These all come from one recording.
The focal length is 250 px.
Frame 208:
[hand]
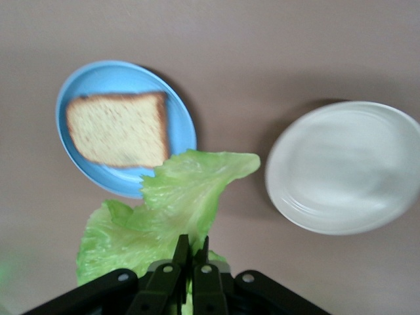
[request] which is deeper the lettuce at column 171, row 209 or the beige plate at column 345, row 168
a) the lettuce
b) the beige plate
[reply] b)
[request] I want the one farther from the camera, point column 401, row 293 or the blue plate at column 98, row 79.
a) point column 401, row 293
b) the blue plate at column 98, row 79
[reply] a)
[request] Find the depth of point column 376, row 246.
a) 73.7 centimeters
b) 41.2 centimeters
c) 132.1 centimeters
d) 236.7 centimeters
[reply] b)
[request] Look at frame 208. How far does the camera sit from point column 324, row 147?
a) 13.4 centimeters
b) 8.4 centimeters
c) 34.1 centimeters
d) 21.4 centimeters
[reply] c)
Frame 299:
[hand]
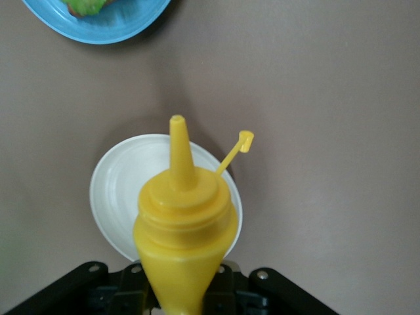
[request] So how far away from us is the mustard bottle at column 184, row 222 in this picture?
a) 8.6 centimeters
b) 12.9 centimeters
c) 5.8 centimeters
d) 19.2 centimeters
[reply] a)
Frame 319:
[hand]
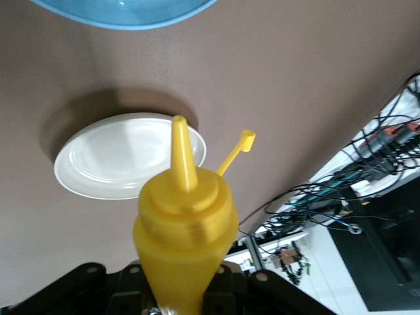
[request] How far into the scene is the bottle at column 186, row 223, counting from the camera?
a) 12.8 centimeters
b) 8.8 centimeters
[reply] b)
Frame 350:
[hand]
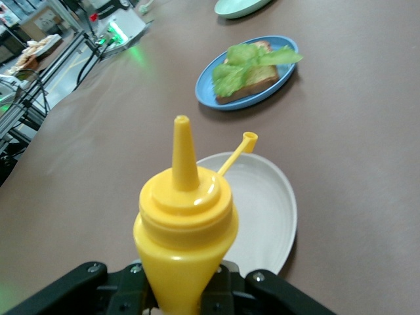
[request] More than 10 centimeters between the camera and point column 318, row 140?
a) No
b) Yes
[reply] b)
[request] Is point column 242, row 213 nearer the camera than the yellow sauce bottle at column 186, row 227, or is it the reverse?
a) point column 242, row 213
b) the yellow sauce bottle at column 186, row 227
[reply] b)
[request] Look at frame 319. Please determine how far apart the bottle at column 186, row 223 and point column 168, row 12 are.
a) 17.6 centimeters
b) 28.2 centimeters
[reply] a)
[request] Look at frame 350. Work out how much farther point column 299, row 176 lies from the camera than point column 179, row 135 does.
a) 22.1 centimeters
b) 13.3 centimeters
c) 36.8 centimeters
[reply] a)
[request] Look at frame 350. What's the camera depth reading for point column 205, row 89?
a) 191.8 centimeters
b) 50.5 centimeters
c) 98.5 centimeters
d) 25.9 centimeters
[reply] b)
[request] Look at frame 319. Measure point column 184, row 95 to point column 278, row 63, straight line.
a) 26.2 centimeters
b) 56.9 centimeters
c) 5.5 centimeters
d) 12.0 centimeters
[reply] d)
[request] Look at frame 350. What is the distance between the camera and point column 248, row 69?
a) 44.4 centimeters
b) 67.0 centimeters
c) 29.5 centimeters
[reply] a)
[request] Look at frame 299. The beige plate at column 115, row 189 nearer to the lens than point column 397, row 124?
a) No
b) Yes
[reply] a)
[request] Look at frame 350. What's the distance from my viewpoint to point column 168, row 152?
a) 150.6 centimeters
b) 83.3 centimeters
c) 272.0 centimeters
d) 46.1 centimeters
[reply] d)
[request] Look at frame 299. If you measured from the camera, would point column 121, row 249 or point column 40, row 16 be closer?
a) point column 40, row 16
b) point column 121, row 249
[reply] a)
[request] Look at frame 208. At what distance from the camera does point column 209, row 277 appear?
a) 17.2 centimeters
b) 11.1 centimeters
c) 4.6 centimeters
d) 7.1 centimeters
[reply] b)
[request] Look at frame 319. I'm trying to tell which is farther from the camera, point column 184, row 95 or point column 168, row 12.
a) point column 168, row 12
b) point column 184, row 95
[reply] b)
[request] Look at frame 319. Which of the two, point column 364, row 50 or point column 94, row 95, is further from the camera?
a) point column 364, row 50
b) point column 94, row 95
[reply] a)
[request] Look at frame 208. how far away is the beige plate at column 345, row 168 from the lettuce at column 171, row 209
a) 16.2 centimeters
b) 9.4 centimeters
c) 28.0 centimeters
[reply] c)
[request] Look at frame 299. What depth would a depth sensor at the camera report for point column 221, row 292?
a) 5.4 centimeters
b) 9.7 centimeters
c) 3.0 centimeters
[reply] b)
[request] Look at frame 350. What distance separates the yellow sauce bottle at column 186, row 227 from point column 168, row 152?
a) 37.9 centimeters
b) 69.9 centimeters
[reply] a)
